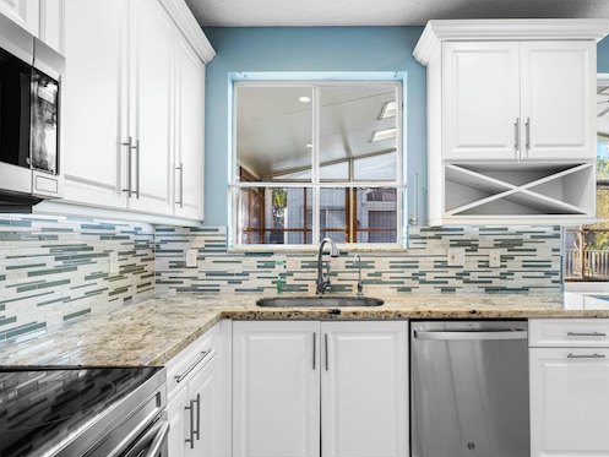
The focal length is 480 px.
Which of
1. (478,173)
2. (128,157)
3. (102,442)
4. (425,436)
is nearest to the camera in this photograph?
(102,442)

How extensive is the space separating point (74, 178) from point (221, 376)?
1.23m

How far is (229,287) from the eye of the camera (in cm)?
301

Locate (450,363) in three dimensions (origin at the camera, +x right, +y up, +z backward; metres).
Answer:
(0.71, -0.65, -2.29)

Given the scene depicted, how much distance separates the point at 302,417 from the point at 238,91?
81.6 inches

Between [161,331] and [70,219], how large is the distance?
639mm

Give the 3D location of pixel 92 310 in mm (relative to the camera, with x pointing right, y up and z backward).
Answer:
(-954, -371, -2201)

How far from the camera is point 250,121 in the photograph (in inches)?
128

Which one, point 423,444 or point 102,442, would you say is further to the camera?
point 423,444

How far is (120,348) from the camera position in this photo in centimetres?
158

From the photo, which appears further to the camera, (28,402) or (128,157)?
(128,157)

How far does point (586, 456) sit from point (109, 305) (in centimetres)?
244

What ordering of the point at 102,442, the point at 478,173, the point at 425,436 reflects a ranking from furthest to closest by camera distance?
the point at 478,173
the point at 425,436
the point at 102,442

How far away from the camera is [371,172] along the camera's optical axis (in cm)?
318

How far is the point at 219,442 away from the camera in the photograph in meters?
2.34

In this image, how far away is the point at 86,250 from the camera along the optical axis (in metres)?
2.17

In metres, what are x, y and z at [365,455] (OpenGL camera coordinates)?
(0.30, -1.12, -2.34)

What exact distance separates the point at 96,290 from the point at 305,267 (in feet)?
4.04

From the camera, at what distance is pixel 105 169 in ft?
5.52

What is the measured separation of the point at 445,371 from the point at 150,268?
5.87 ft

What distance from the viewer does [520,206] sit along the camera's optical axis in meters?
2.98

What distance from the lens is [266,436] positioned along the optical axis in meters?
2.35
